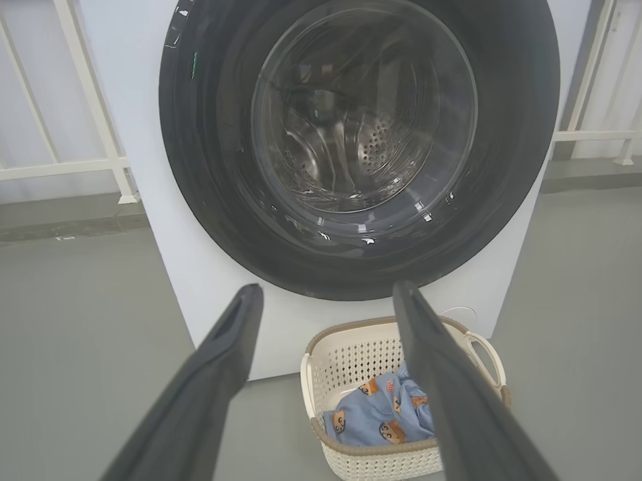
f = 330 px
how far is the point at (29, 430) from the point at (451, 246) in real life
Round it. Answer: 0.75 metres.
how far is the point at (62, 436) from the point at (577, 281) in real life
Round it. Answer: 1.15 metres.
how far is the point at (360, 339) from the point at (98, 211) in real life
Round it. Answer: 1.03 metres.
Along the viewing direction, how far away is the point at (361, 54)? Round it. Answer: 0.39 metres.
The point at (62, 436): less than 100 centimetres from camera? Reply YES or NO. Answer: YES.
